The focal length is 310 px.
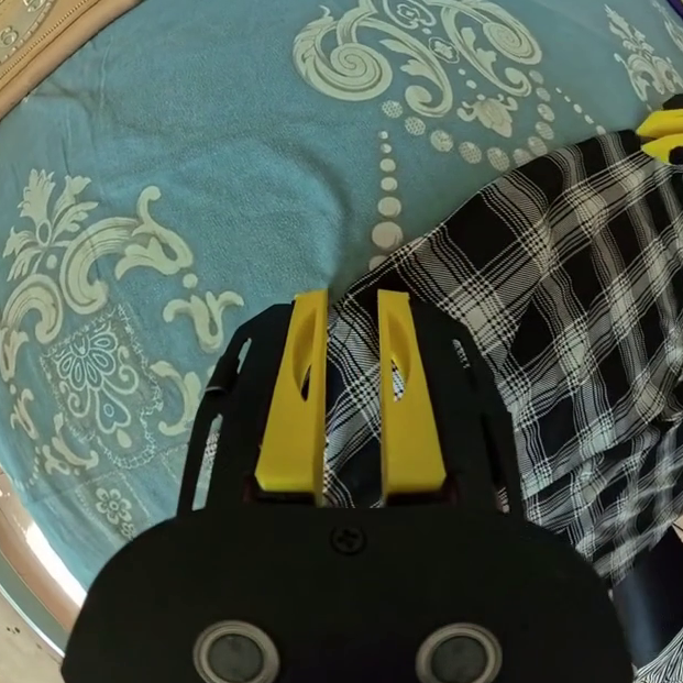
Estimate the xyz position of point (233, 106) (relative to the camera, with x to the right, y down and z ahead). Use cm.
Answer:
(-9.6, -20.0, 20.7)

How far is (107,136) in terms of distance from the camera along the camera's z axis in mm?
203

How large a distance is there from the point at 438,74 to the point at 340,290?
0.23 meters

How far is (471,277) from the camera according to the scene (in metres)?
0.22

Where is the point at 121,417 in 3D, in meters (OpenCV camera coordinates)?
(-0.198, 0.073, 0.235)

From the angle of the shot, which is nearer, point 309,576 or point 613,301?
point 309,576

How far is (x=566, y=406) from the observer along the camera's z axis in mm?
242

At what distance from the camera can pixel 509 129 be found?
217 millimetres

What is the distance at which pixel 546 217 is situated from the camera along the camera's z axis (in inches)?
8.35

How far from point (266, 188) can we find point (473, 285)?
0.586 ft

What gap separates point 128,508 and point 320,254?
1.019 ft

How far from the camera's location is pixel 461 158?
0.22 metres

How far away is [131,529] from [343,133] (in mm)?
429

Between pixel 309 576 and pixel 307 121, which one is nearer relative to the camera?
pixel 309 576

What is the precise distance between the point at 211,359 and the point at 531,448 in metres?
0.29

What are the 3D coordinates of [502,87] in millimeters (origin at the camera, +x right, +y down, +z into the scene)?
(160, -245, 211)

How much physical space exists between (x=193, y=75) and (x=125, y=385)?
11.49 inches

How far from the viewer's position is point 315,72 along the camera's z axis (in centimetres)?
20.5

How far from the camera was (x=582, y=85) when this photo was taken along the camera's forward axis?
0.681 ft

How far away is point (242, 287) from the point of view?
8.94 inches

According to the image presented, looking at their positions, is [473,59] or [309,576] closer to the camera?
[309,576]
